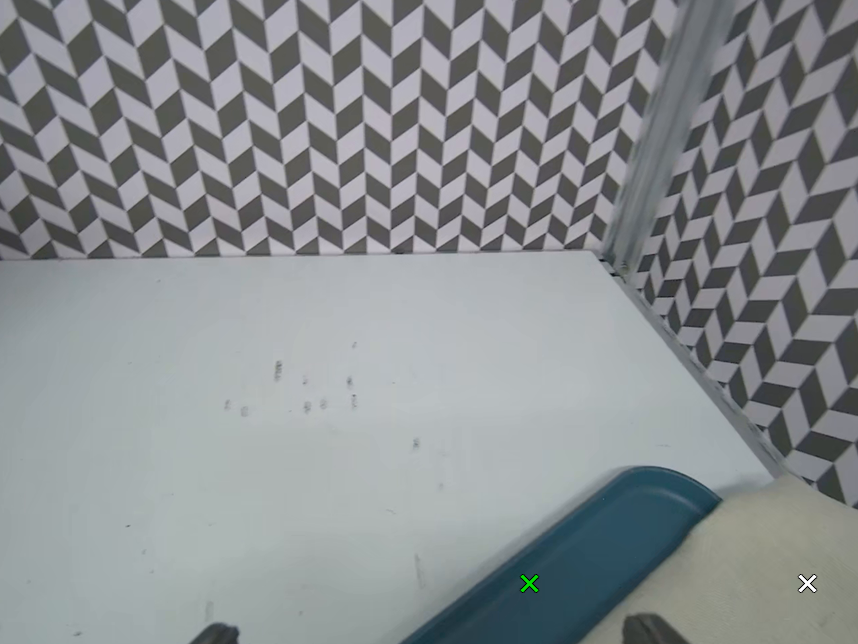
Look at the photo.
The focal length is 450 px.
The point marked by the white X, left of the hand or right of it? Right, as far as I can tell.
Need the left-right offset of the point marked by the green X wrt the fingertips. Estimate: 6.0 cm right.
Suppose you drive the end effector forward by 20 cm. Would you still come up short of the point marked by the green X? Nope
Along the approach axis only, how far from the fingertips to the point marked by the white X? About 7.1 cm, forward only.
